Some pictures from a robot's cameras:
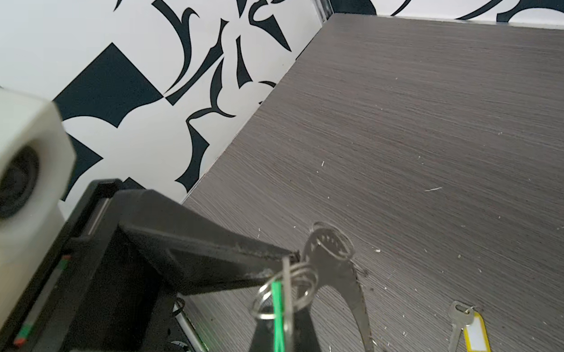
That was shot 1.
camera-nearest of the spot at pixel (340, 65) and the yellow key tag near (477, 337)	The yellow key tag near (477, 337)
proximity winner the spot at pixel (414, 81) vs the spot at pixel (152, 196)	The spot at pixel (152, 196)
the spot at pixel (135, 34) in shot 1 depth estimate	551 mm
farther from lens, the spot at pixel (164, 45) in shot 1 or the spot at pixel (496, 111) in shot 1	The spot at pixel (164, 45) in shot 1
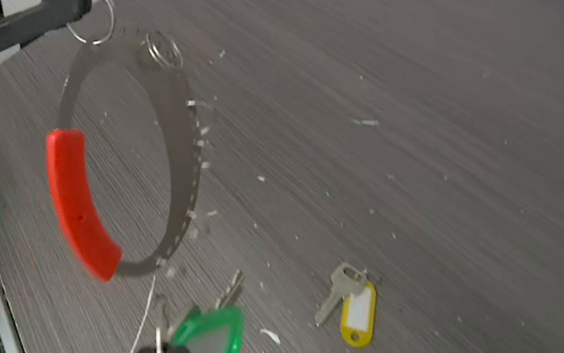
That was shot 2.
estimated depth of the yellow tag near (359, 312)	394 mm
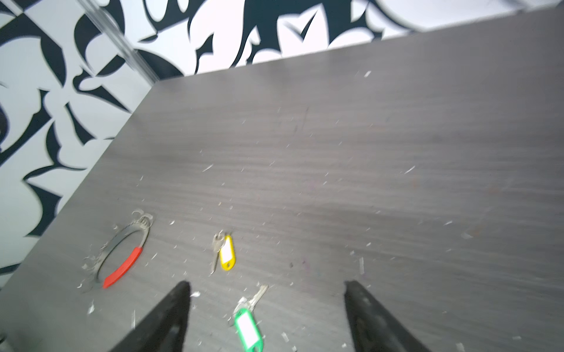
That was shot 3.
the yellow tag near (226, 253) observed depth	292 mm
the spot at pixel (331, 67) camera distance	432 mm
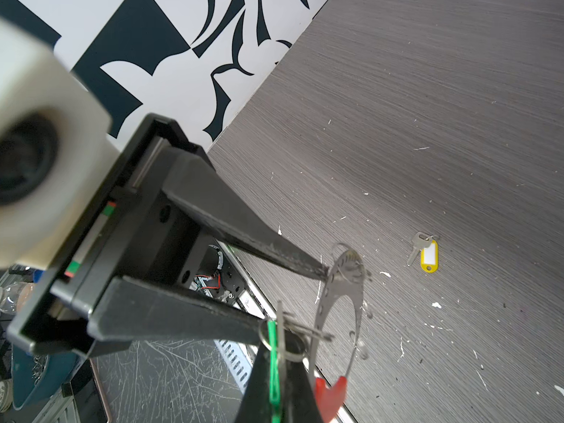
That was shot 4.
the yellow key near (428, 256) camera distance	374 mm
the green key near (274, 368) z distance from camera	73 mm
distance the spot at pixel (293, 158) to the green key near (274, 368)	487 mm
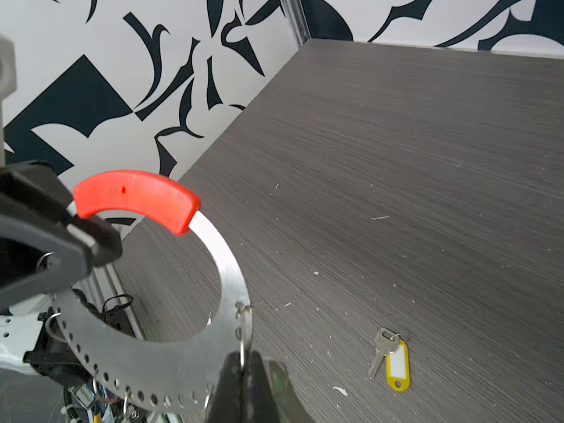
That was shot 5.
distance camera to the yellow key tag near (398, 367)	345 mm
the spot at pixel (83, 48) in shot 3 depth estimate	597 mm
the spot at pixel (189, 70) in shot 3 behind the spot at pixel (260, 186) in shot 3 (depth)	356 mm
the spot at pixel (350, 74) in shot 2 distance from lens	527 mm
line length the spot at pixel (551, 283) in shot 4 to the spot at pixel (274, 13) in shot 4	753 mm
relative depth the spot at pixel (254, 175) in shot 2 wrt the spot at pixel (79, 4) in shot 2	304 mm
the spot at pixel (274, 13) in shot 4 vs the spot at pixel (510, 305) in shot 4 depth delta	322 mm
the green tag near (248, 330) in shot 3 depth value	233 mm
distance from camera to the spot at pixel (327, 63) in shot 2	537 mm
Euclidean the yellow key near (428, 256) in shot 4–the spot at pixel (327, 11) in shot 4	617 mm
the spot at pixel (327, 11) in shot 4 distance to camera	635 mm
